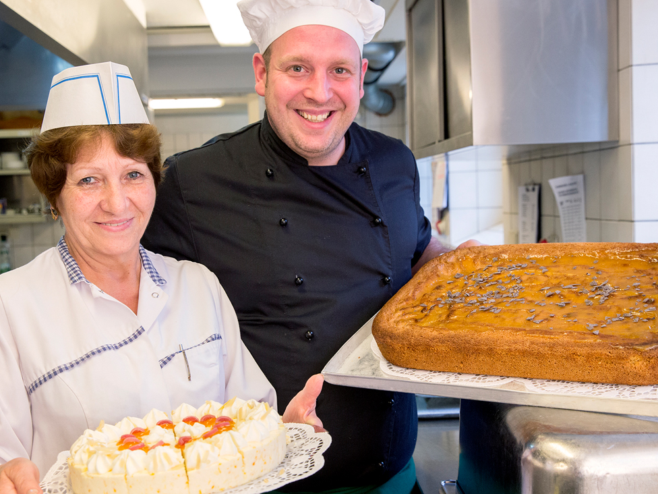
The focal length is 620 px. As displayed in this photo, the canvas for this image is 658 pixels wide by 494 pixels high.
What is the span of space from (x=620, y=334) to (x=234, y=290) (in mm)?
817

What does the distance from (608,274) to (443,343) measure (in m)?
0.44

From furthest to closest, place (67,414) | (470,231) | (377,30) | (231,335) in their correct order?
(470,231) → (377,30) → (231,335) → (67,414)

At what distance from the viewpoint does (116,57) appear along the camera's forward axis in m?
2.37

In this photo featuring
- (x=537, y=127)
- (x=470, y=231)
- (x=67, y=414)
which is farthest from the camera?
(x=470, y=231)

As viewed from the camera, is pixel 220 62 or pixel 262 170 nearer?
pixel 262 170

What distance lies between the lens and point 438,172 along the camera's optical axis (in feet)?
17.7

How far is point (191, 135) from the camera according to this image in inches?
398

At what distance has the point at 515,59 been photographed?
2003 mm

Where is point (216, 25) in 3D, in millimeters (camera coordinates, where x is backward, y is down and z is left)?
(-3632, -1294, 659)

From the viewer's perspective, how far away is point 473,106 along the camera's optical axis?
6.59ft

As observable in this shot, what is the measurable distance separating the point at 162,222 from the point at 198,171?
0.15 meters

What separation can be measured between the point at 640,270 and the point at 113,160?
3.43 feet

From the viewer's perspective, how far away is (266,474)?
891 mm

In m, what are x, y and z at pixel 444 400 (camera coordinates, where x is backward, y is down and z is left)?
(-2.19, 0.54, -0.41)

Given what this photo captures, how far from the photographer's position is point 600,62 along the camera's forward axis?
1.98 meters

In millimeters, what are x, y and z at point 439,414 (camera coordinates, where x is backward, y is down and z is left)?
(-2092, 565, -374)

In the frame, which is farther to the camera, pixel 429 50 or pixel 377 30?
pixel 429 50

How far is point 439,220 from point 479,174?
535 millimetres

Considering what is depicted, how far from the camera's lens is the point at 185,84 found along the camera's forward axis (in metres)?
6.23

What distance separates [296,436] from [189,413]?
0.60ft

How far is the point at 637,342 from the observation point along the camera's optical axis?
947mm

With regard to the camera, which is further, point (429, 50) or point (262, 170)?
point (429, 50)
